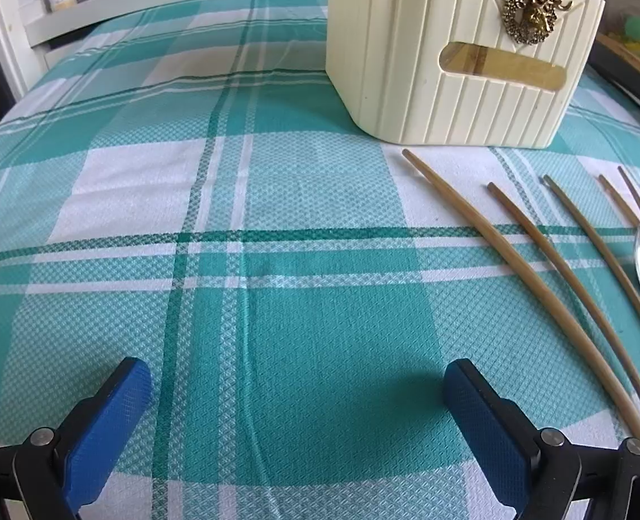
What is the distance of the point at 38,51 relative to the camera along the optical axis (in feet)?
1.303

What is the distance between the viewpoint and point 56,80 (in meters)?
0.269

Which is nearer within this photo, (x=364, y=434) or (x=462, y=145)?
(x=364, y=434)

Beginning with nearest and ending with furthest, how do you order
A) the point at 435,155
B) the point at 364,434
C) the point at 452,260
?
the point at 364,434 < the point at 452,260 < the point at 435,155

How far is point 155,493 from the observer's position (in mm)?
81

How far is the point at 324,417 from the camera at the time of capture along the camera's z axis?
0.102 metres

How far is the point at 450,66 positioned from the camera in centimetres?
15.0

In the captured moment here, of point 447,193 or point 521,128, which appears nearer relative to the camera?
point 447,193

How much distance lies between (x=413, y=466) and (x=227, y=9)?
53.6cm

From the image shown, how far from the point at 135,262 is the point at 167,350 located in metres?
0.044

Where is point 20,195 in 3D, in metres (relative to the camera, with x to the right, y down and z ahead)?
(-0.187, -0.042, 0.155)

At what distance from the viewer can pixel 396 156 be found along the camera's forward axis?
0.184m

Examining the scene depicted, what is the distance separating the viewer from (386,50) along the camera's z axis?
14.7 cm

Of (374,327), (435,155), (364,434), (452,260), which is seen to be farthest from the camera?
(435,155)

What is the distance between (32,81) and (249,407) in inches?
27.62

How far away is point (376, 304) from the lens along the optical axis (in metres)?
0.128

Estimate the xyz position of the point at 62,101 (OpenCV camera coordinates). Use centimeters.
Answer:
(-23.4, -14.9, 23.1)

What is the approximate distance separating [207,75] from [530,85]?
0.235 meters

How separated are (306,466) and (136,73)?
1.074 ft

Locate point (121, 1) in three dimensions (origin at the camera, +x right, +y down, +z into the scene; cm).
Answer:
(-31.7, -43.4, 38.6)

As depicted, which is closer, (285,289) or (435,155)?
(285,289)

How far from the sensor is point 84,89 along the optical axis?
0.242 meters

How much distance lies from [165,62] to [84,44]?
247 millimetres
